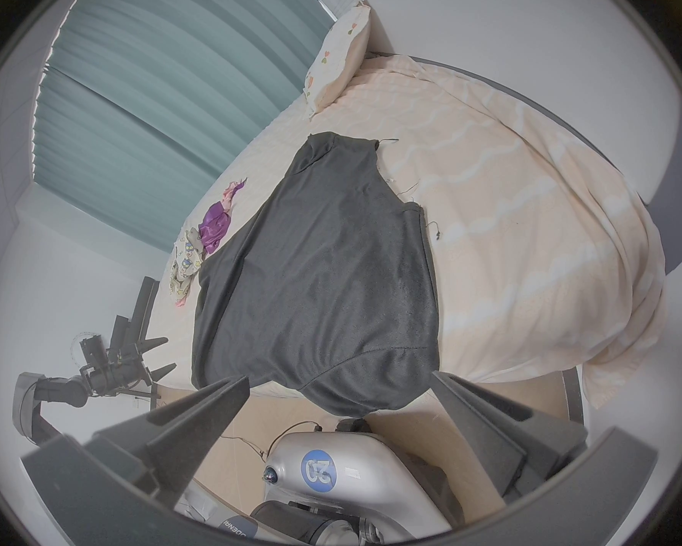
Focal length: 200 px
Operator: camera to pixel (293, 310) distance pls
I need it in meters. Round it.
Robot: It's 0.26 meters away.
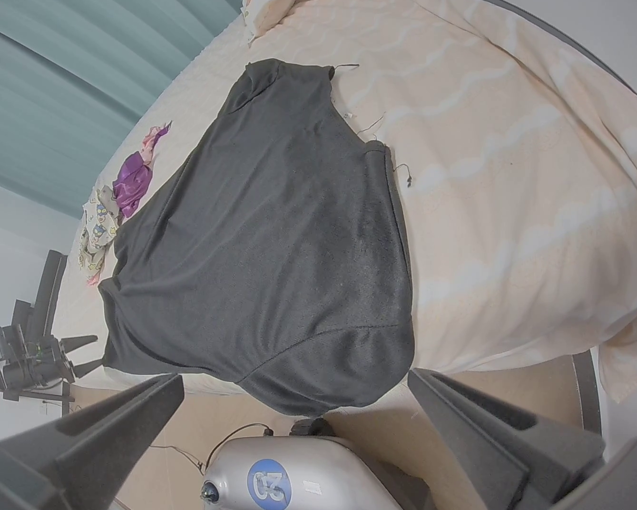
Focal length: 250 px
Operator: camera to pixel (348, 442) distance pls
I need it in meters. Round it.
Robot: It's 0.37 meters away.
